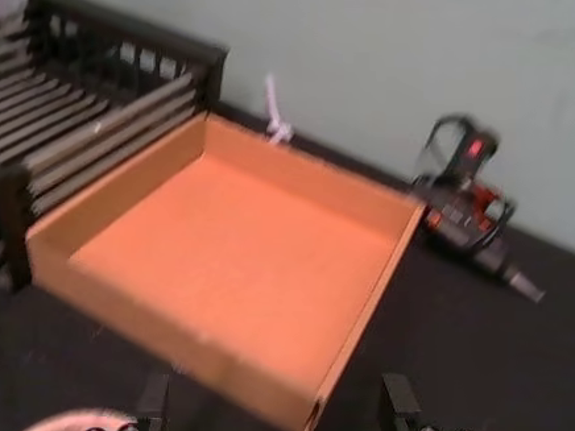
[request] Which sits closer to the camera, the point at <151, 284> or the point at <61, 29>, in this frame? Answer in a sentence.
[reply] The point at <151, 284> sits closer.
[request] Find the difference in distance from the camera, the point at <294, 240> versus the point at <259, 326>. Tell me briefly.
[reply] Just about 7.2 cm.
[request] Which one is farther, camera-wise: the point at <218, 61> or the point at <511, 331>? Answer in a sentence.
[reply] The point at <218, 61> is farther.
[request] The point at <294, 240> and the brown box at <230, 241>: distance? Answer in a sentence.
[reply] My estimate is 5.0 cm.
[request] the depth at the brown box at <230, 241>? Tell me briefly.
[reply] Looks like 38.4 cm.
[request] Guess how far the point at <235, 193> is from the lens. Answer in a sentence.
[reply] That's 43.1 cm.
